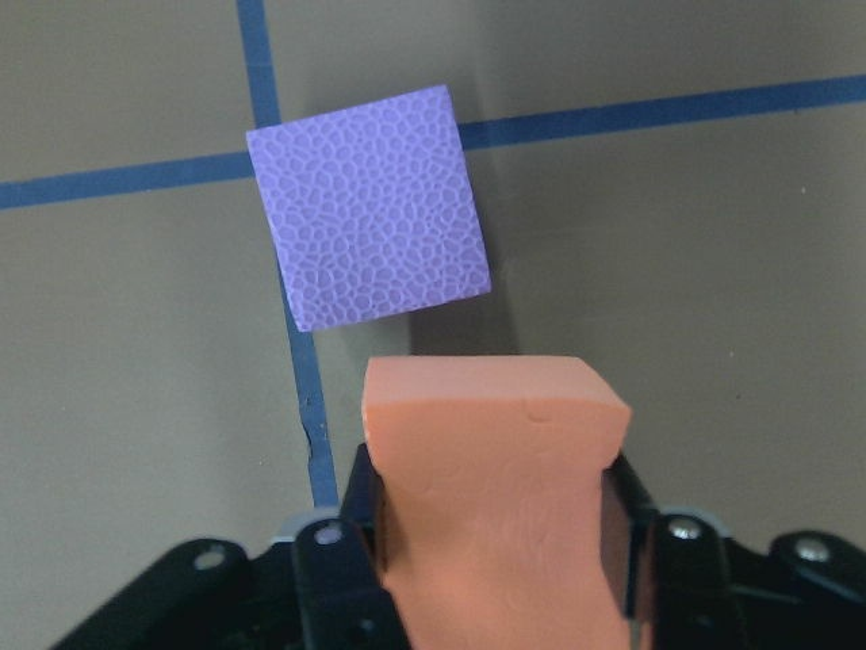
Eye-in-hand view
Input: Teleop here, how wide is the purple block at (366, 188) so I can set the jaws in m?
Output: 0.06
Input: Estimate the distance between the camera and the orange block at (491, 447). Use m.
Output: 0.14
Input: Based on this photo, what's the distance between the orange block at (491, 447) and the purple block at (366, 188) in m?
Output: 0.08
